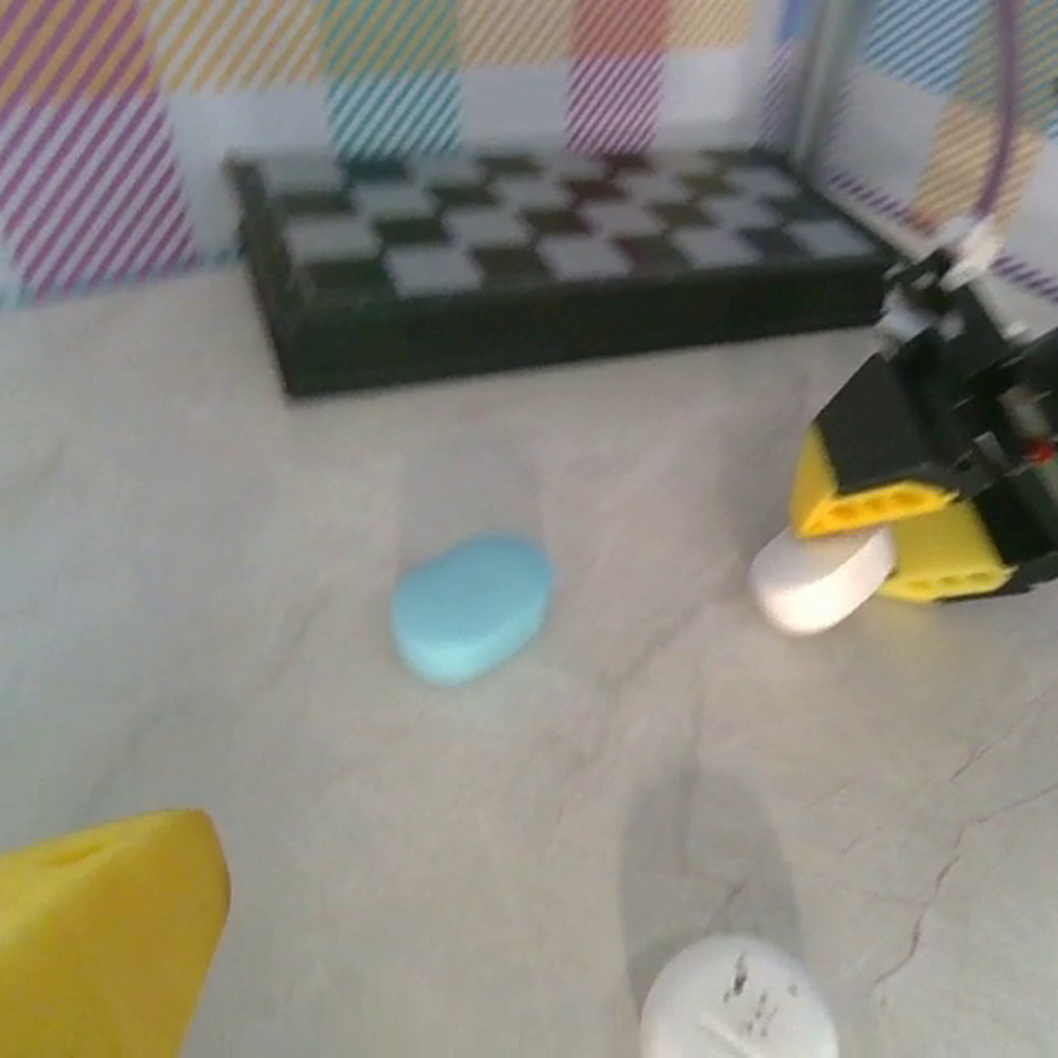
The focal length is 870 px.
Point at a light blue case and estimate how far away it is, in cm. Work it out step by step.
Location: (472, 607)
Edges: (397, 647), (551, 566)
Apparent size = sqrt((551 - 397)^2 + (647 - 566)^2) = 174 px
True size: about 6.0 cm
Depth = focal length * true size / apparent size = 870 * 6.0 / 174 = 30.0 cm
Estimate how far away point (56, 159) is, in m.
0.42
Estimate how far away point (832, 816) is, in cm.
27.8
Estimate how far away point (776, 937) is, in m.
0.25
